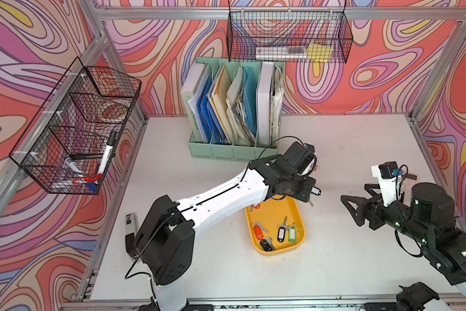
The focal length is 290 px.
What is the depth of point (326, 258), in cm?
86.0
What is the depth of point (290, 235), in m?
0.89
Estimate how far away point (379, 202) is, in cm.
61.9
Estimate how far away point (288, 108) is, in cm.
124.9
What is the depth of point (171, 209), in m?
0.48
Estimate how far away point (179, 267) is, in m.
0.48
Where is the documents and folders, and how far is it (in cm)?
(228, 105), 94.4 cm
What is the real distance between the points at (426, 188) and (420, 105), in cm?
78.3
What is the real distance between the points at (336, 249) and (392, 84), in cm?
70.2
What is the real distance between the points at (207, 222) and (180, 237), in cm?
5.5
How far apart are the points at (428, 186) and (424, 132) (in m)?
0.77
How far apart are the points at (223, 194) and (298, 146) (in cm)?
21.6
